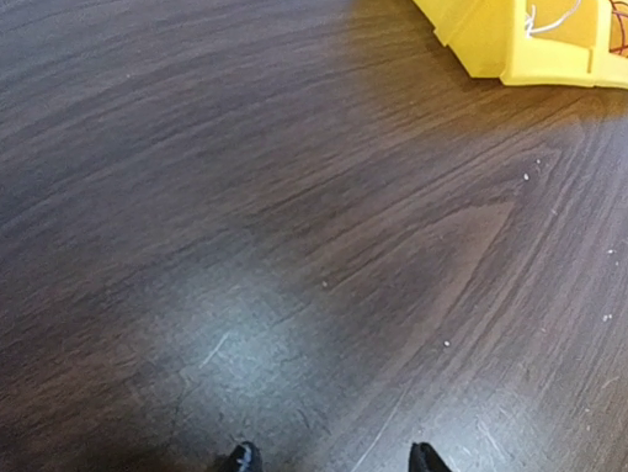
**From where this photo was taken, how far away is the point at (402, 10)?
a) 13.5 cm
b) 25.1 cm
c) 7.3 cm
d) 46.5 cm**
b) 25.1 cm

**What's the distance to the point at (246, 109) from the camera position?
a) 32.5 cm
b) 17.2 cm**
b) 17.2 cm

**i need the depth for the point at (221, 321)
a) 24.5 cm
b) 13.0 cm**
b) 13.0 cm

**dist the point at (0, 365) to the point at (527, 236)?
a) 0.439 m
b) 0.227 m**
b) 0.227 m

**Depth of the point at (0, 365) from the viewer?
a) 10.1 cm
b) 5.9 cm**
a) 10.1 cm

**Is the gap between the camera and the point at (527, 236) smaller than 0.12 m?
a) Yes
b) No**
b) No

